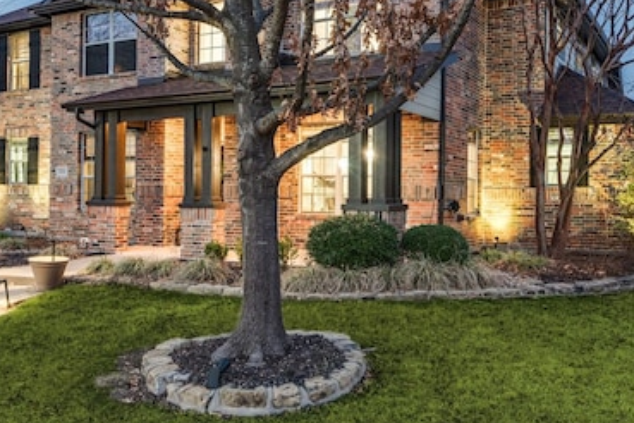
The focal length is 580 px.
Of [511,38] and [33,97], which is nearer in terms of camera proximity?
[511,38]

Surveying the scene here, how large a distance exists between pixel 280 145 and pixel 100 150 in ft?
12.0

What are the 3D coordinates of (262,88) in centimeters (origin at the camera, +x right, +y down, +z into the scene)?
(-43, -96, 447)

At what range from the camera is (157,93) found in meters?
10.9

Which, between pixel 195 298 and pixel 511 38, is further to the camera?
pixel 511 38

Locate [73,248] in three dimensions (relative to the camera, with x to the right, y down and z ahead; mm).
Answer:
(-5058, 750, 12011)

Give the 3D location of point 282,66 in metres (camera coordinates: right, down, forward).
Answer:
(-0.66, -2.78, 10.93)

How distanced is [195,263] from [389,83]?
522cm

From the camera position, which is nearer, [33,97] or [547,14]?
[547,14]

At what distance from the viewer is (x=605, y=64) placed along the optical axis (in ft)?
31.8

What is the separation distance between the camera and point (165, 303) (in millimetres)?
7293

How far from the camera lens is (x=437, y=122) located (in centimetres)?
1064

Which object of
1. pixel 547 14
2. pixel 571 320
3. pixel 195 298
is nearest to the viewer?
pixel 571 320

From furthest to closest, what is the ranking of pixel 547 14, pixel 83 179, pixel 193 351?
pixel 83 179 > pixel 547 14 > pixel 193 351

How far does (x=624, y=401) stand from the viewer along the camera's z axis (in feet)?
13.7

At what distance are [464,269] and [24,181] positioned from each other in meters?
11.9

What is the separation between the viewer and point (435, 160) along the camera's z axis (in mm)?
10653

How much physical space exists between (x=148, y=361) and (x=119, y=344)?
1042 mm

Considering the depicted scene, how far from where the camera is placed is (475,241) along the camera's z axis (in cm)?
1228

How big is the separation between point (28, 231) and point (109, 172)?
4.63 m

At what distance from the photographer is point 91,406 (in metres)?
4.11

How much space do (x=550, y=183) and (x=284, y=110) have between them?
949 centimetres

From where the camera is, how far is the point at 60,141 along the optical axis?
13.8 meters
